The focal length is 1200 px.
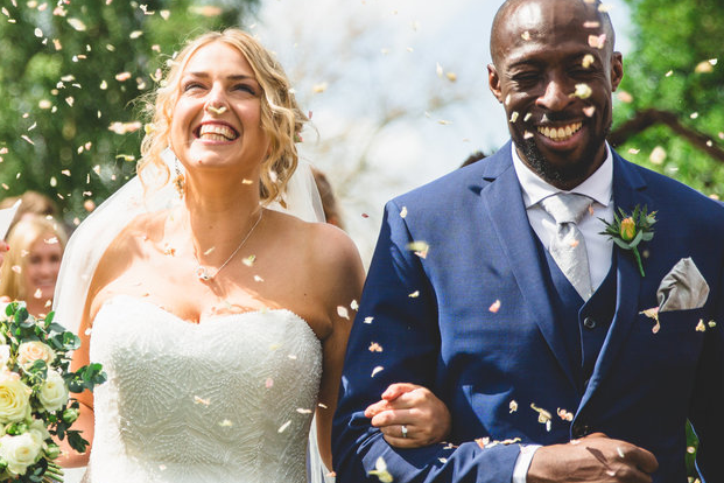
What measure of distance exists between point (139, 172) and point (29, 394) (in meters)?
1.35

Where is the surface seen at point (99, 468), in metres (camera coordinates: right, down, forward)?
(-0.91, 0.79, 4.15)

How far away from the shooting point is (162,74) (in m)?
4.92

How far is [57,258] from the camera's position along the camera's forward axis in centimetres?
648

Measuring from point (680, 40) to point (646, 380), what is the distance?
112ft

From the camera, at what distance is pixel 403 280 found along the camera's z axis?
3.46 metres

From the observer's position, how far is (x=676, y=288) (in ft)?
10.9

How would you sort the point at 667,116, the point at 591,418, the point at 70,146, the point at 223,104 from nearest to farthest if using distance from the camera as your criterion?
the point at 591,418 → the point at 223,104 → the point at 667,116 → the point at 70,146

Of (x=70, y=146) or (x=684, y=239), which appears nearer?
(x=684, y=239)

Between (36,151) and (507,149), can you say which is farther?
(36,151)

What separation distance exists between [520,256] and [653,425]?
57cm

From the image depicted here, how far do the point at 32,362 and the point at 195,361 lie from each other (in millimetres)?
559

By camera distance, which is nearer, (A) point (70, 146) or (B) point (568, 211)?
(B) point (568, 211)

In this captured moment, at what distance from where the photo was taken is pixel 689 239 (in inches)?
135

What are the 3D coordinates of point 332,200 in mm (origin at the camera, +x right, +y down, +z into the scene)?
(-156, -219, 6351)

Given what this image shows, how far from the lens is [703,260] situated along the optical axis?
3405mm

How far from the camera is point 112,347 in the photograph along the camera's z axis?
4.05 m

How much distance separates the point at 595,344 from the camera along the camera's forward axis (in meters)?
3.26

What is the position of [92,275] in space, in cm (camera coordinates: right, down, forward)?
(-101, 13, 443)

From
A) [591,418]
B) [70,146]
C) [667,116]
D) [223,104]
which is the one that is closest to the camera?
[591,418]

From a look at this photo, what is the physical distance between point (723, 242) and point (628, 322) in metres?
0.41

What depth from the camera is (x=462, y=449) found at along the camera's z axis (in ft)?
10.5

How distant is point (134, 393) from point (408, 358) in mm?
1127
